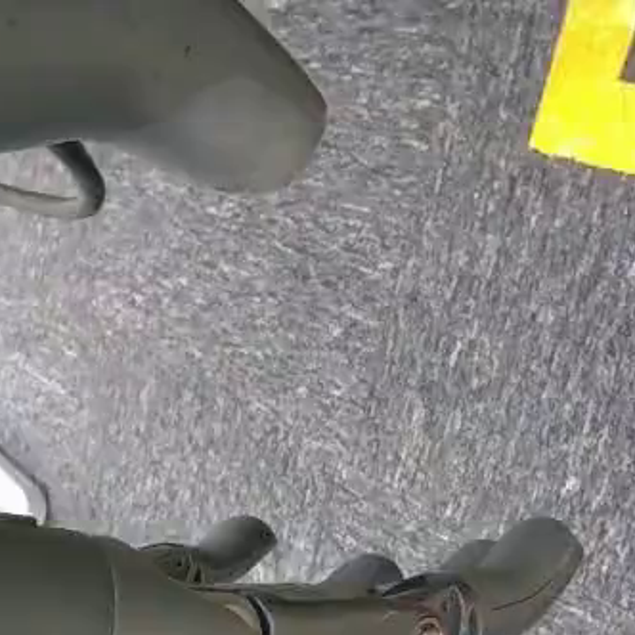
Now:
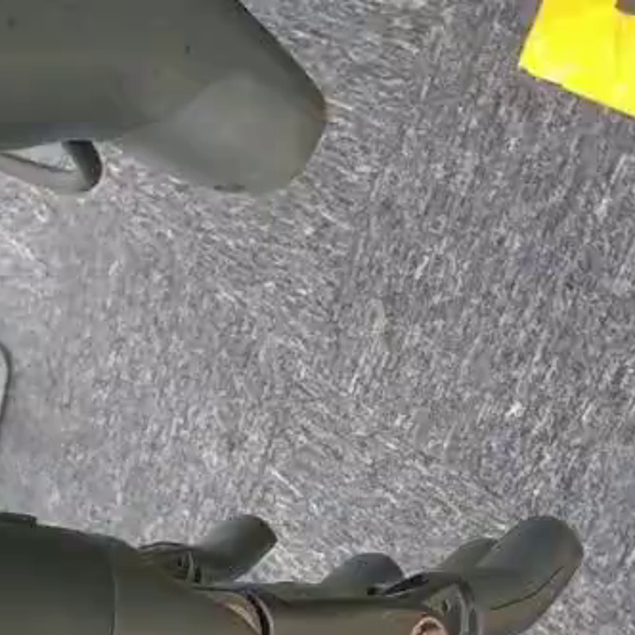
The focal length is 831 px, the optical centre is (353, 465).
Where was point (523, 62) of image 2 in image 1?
[533, 143]
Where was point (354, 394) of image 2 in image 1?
[400, 489]
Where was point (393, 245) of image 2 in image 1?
[423, 335]
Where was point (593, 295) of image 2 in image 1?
out of view
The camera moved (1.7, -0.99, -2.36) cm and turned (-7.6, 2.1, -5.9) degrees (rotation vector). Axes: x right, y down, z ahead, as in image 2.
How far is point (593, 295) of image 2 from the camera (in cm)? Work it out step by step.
Match in image 1: out of view, so can't triangulate
Estimated depth ≈ 64.0 cm
